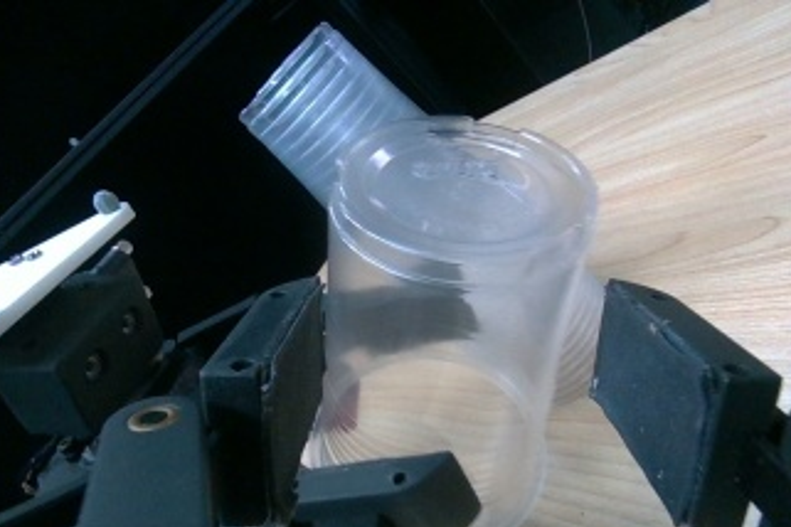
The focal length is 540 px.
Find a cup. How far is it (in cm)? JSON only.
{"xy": [326, 97], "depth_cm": 18.9}
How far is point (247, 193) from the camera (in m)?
1.222
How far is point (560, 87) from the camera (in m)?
0.503
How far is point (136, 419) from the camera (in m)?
0.066
